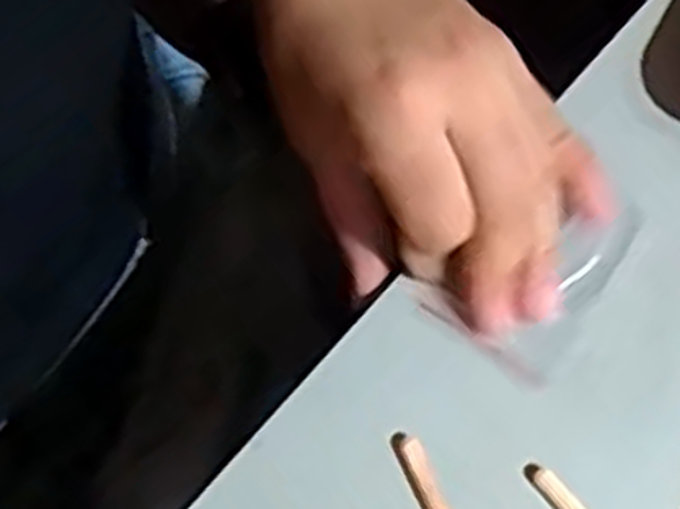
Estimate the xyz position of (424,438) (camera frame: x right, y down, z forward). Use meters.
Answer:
(0.027, 0.058, 0.353)

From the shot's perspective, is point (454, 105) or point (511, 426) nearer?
point (454, 105)

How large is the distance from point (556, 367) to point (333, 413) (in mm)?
74

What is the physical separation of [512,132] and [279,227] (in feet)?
0.91

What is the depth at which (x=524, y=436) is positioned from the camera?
354mm

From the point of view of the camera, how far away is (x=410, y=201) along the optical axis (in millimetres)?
323

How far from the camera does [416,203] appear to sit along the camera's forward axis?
0.32m

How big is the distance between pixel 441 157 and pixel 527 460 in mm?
102

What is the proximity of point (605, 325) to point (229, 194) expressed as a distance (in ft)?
0.85

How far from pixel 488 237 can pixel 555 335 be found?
0.160 feet

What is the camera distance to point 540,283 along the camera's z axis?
0.35 m

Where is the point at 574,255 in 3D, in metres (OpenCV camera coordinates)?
(0.078, 0.000, 0.374)

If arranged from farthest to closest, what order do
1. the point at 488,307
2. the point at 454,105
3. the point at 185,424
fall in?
the point at 185,424, the point at 488,307, the point at 454,105

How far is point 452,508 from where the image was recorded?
1.142 feet

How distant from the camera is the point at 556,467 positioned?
1.149 feet

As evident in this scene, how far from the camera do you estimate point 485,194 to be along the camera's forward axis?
0.33 m

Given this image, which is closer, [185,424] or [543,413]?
[543,413]

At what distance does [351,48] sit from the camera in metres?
0.33

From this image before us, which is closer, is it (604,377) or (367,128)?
(367,128)

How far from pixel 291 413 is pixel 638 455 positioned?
111mm

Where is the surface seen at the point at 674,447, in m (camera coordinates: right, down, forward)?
(0.107, 0.062, 0.355)

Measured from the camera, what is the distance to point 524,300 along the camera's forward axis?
1.169 ft

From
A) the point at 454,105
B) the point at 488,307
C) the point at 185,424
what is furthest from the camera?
the point at 185,424
